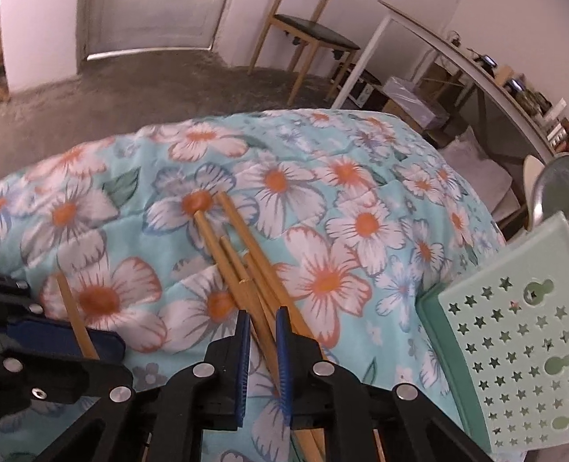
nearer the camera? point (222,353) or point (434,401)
The nearer one is point (222,353).
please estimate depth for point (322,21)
It's roughly 129.0 centimeters from the lens.
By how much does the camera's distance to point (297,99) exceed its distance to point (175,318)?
Point (297,99) is farther by 124.5 centimeters.
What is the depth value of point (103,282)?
I'd estimate 11.5 centimeters.
